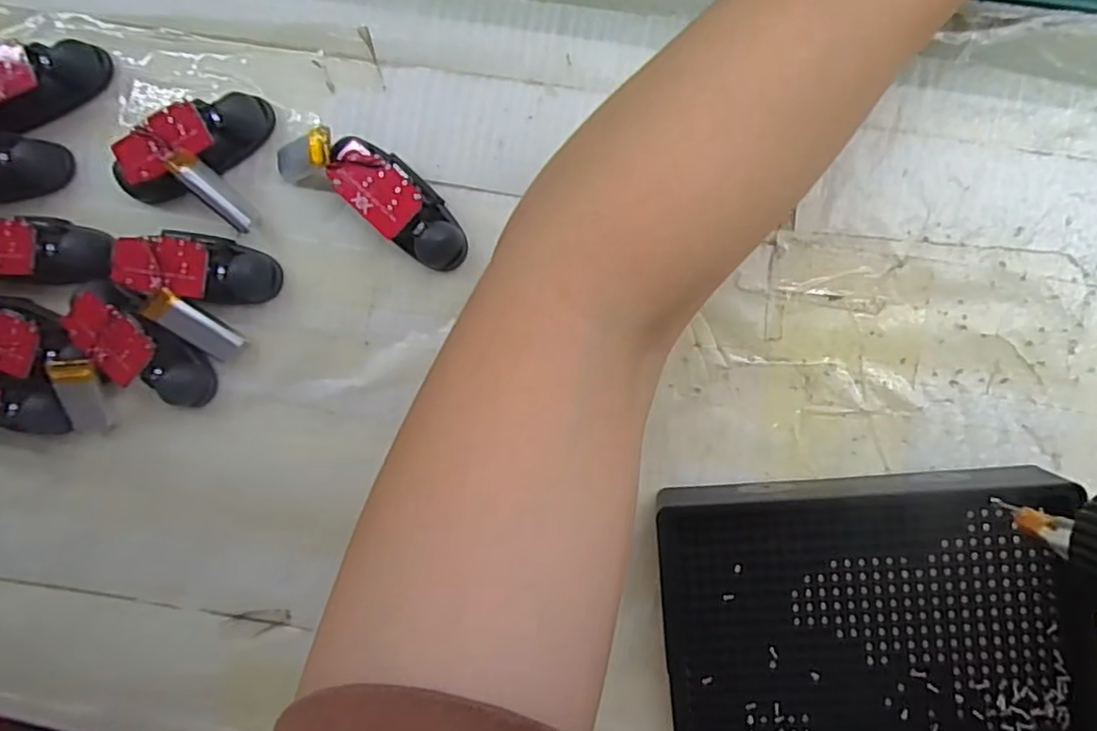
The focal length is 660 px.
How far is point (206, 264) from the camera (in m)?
0.246
